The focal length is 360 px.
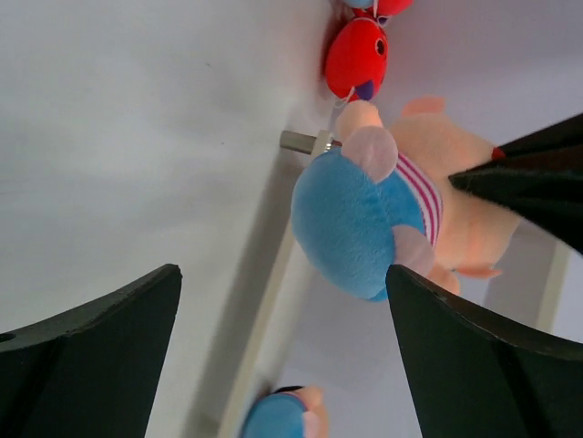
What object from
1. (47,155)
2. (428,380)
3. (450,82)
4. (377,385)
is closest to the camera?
(428,380)

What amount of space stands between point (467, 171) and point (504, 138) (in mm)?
504

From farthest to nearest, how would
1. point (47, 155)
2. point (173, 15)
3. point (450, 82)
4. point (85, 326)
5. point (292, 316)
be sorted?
point (450, 82), point (292, 316), point (173, 15), point (47, 155), point (85, 326)

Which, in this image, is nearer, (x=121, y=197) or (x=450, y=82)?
(x=121, y=197)

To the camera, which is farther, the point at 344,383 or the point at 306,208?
the point at 344,383

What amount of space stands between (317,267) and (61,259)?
147 mm

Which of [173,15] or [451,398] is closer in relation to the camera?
[451,398]

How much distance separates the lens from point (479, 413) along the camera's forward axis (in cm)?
7.8

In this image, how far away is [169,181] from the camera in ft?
0.909

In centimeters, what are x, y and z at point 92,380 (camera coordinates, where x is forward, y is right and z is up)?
(8.2, -4.6, -3.7)

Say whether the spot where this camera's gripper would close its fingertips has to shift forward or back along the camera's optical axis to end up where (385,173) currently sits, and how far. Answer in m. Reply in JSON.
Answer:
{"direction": "forward", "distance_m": 0.027}

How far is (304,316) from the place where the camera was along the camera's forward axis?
763 mm

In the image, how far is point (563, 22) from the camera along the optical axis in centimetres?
58.2

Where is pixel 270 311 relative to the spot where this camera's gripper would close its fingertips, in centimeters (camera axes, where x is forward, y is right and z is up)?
(27.9, -2.2, -8.7)

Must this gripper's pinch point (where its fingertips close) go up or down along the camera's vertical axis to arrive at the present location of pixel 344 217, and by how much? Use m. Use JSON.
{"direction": "up", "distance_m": 0.022}

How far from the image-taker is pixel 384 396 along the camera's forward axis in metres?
0.723

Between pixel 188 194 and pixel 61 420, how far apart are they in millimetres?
245

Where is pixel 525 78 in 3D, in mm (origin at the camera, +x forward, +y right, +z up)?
(606, 401, 247)

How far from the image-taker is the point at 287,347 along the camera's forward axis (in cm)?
59.0

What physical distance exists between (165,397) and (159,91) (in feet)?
1.000

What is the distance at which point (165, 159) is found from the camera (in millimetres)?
264

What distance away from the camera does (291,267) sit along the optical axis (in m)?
0.460

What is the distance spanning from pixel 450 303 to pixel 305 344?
2.333 ft

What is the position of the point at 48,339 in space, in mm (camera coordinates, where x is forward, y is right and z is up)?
(72, -49, -24)

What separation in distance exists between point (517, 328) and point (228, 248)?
35.6 centimetres

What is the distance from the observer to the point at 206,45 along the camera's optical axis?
27.0 centimetres

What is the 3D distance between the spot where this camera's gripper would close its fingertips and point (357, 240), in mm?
47
